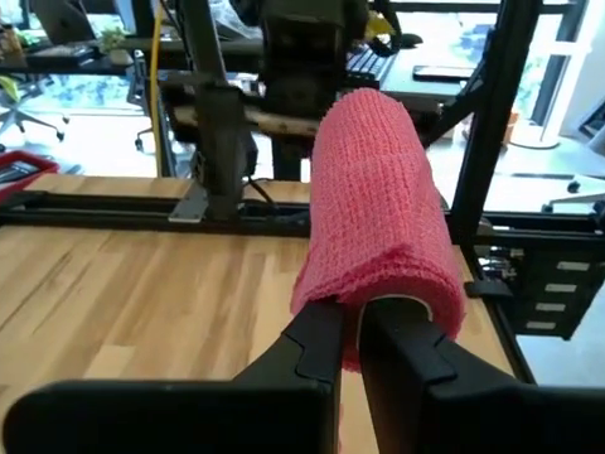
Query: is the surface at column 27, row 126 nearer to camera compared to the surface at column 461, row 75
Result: Nope
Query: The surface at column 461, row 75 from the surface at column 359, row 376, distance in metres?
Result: 0.823
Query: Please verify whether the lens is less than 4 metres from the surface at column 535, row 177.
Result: Yep
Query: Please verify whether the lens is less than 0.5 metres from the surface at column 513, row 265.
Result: Nope
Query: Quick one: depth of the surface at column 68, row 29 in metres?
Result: 2.072
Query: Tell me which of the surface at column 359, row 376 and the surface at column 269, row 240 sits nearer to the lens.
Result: surface at column 359, row 376
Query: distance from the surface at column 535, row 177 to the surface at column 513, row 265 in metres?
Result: 2.355
